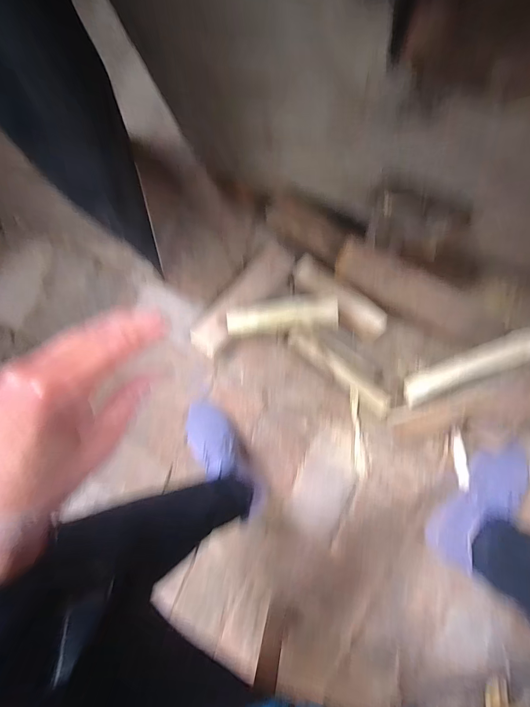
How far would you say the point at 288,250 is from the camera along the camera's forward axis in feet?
2.154

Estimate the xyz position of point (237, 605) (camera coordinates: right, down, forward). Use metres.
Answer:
(-0.056, 0.527, 0.691)

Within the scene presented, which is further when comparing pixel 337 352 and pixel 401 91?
pixel 337 352

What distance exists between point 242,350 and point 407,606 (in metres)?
0.585

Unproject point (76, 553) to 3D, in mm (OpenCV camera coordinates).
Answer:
(-163, 173, 286)

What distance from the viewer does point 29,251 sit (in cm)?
77.5

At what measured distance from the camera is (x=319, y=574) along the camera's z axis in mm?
664

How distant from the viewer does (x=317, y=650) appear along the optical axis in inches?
26.44

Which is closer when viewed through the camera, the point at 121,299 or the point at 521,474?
the point at 521,474

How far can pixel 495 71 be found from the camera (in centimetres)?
30.0

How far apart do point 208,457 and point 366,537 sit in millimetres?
345

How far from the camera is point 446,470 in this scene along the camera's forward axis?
61.5cm

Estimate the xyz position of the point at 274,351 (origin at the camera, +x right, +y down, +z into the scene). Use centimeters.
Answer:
(1.9, -0.5, 67.5)

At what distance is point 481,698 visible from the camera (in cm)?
60.4

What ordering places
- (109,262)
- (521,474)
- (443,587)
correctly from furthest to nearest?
(109,262), (443,587), (521,474)

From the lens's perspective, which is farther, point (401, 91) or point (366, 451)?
point (366, 451)

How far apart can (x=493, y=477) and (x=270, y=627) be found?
0.459 metres

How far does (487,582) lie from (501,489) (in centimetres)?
14.4

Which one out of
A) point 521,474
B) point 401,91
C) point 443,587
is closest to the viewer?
point 401,91

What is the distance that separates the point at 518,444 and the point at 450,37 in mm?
583

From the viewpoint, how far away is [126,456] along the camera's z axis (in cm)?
69.4

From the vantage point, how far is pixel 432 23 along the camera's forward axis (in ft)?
1.001

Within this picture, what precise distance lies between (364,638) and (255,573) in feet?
0.791
